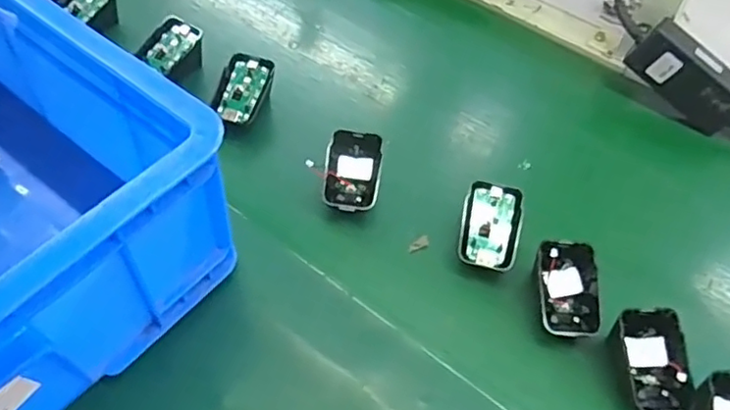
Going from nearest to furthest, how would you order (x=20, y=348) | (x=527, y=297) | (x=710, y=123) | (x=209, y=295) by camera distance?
(x=20, y=348) → (x=209, y=295) → (x=527, y=297) → (x=710, y=123)

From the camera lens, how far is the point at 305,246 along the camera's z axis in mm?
474

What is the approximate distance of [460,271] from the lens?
0.484 m

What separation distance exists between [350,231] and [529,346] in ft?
0.529

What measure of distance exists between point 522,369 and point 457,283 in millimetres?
79

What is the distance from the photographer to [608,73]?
0.691 m

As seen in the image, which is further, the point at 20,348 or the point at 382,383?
the point at 382,383

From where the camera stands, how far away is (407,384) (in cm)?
41.5

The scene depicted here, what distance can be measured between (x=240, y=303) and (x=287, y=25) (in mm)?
352

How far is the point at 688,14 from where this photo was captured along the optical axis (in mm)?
751

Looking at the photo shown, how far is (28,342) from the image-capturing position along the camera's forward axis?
11.87 inches

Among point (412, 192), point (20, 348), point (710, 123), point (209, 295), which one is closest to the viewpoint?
point (20, 348)

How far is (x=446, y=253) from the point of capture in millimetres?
494

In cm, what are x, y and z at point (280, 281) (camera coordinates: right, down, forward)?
(-6.1, 5.5, 44.2)

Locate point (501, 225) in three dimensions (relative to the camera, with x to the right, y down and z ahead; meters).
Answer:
(0.107, 0.016, 0.485)

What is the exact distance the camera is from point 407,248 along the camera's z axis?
49.2 centimetres

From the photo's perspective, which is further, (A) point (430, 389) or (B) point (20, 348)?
(A) point (430, 389)

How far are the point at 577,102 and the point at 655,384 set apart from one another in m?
0.618

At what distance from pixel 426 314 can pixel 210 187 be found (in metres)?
0.184

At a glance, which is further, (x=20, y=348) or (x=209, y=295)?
(x=209, y=295)

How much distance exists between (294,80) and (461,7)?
429 millimetres

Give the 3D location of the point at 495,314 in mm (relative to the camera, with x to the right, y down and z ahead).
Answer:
(98, 82, 465)

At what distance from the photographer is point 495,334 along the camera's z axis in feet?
1.487
